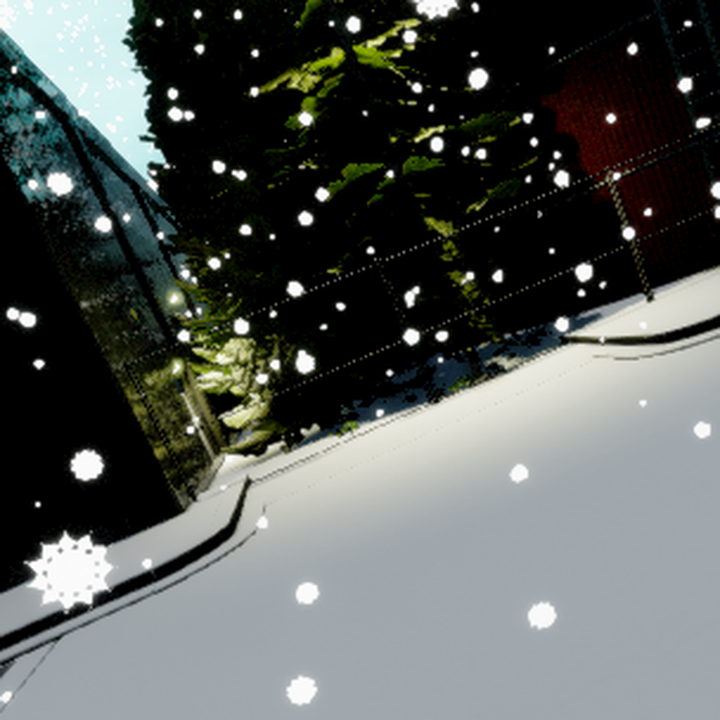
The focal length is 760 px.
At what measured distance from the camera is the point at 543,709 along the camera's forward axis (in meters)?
3.85

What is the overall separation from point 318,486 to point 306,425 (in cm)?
643

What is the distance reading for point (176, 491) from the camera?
48.0 feet

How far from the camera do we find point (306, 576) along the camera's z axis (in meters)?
8.16

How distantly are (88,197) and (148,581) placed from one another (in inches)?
540

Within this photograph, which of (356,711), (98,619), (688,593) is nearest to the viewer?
(688,593)

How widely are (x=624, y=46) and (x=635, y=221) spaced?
4031 millimetres

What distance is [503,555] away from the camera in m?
6.29

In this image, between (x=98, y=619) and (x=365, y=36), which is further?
(x=365, y=36)

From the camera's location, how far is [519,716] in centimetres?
389

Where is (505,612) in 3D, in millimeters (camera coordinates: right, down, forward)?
(1060, 1826, 5188)

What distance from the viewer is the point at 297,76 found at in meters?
18.0

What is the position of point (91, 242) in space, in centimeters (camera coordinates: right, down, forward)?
(-607, -257, 1915)

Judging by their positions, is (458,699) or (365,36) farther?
(365,36)

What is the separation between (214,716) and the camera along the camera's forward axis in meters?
5.68

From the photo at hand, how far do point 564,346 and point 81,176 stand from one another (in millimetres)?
13955

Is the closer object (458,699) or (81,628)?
(458,699)

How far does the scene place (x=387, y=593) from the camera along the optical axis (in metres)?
6.64

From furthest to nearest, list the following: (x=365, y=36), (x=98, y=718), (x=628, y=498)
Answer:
(x=365, y=36), (x=98, y=718), (x=628, y=498)

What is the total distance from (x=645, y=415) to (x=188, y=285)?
1397cm

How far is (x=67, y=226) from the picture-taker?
1754 centimetres

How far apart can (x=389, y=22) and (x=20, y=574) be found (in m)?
13.5

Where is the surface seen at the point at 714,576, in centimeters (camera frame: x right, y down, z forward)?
(223, 136, 438)
